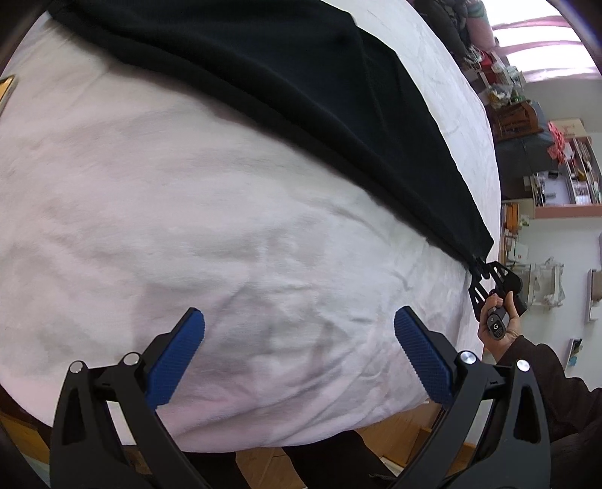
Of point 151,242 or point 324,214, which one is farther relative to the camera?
point 324,214

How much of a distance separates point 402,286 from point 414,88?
29.2cm

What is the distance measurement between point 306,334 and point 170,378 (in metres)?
0.118

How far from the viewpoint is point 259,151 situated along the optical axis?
15.3 cm

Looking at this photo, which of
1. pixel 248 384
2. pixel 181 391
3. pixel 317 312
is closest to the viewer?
pixel 181 391

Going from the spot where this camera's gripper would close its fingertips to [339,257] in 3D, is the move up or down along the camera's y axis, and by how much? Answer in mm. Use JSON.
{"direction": "up", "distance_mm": 26}

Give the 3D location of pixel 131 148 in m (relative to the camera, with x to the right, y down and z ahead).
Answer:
(-0.102, -0.059, 0.103)

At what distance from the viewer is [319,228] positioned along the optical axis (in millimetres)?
181

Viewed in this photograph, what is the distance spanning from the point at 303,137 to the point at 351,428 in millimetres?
322

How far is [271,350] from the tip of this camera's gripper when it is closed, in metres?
0.051

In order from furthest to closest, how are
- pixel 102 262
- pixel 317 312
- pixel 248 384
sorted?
pixel 317 312, pixel 248 384, pixel 102 262

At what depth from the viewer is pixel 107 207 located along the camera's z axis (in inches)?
3.78

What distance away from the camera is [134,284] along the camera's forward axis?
0.343ft

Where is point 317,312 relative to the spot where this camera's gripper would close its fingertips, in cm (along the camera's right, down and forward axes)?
(1.3, 1.7, 4.7)

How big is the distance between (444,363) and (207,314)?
0.127 metres

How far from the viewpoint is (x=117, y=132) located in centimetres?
9.6

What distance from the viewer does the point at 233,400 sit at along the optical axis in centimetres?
13.6

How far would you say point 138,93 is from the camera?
0.326 ft

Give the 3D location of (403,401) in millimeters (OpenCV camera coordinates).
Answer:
(162, 246, 279)

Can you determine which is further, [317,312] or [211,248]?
[317,312]

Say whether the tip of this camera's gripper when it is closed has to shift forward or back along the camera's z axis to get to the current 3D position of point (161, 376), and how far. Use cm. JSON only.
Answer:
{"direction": "back", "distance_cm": 6.9}

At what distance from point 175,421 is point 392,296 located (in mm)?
241

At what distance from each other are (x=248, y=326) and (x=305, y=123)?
15.1cm

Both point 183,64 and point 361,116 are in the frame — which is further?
point 361,116

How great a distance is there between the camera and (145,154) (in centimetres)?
10.8

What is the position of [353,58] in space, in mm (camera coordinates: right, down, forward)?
(61, -218, 197)

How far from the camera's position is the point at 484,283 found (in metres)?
0.536
